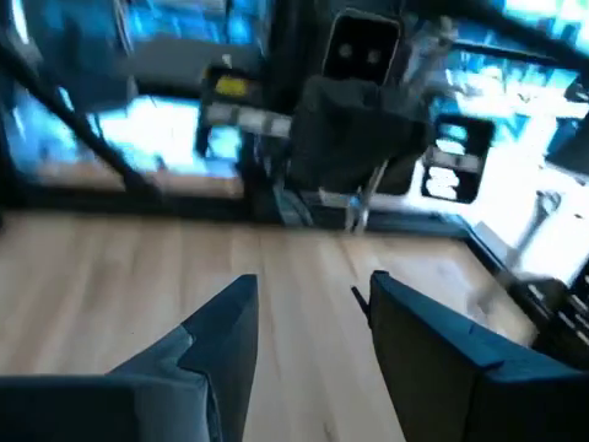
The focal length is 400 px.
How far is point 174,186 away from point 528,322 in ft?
1.796

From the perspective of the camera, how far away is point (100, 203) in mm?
558

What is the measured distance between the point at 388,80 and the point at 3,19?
17.52 inches

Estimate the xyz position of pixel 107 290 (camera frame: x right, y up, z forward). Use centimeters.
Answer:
(-21.5, -7.9, 44.6)

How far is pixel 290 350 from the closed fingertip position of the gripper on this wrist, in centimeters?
33.8

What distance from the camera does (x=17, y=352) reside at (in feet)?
1.176

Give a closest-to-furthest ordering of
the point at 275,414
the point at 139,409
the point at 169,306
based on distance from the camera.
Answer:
1. the point at 139,409
2. the point at 275,414
3. the point at 169,306

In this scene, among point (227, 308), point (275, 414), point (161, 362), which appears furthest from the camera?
point (275, 414)

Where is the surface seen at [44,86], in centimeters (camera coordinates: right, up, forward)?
(-31.1, 16.7, 47.9)

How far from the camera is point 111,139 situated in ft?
1.705

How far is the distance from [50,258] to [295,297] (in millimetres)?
303

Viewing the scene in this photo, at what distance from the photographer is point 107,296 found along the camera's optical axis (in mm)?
437

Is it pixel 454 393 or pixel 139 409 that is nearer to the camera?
pixel 139 409

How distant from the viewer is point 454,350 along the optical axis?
65 mm

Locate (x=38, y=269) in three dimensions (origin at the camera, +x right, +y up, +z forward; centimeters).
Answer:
(-30.0, -5.7, 45.0)

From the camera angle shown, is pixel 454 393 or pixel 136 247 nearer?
pixel 454 393

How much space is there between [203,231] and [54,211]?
210 mm

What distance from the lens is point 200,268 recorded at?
508 millimetres

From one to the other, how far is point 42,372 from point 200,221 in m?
0.296

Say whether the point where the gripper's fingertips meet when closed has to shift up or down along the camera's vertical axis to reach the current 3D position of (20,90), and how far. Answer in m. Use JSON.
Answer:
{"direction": "up", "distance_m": 0.179}

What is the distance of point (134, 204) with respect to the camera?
0.570 meters

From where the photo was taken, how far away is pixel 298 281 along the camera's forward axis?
52.4 cm

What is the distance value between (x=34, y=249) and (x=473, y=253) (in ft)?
2.131

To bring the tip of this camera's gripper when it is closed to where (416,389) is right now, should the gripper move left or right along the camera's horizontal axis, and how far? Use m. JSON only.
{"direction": "right", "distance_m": 0.017}

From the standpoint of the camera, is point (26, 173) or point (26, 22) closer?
point (26, 22)

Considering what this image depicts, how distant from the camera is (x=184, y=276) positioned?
48.9cm

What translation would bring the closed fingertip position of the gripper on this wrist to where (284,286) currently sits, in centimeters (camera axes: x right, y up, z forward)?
(-2.0, -6.5, 39.9)
